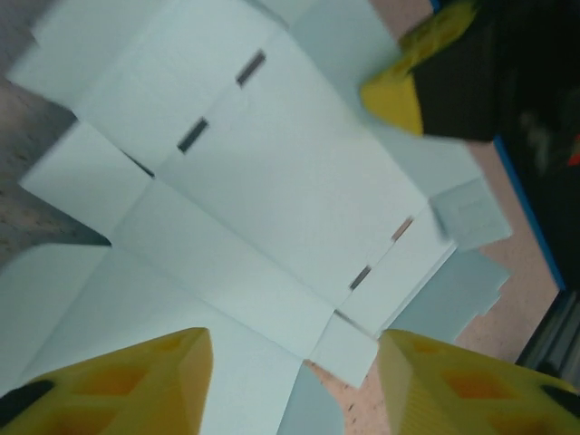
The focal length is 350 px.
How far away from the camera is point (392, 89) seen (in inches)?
6.70

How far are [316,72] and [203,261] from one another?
121 mm

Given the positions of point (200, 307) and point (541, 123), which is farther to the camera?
point (200, 307)

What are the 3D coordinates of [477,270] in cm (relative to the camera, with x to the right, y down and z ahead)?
(13.6, 3.9, 25.5)

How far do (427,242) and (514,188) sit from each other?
41.2 cm

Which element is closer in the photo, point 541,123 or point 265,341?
point 541,123

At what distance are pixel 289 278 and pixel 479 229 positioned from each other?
0.135m

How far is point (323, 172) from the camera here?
0.217 m

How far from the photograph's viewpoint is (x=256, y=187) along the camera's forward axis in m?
0.208

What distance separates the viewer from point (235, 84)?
0.612 feet

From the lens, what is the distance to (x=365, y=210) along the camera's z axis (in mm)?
234

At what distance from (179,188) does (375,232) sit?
0.132 meters

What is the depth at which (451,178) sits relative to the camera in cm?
22.3

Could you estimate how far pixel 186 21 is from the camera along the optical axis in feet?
0.541

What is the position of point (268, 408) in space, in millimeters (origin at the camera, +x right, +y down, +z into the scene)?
(-13, 118, 217)

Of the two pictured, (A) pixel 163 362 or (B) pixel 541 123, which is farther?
(B) pixel 541 123

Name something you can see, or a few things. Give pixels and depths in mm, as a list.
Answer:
- paper box (272,181): 211 mm

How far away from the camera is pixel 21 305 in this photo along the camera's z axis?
0.500 ft
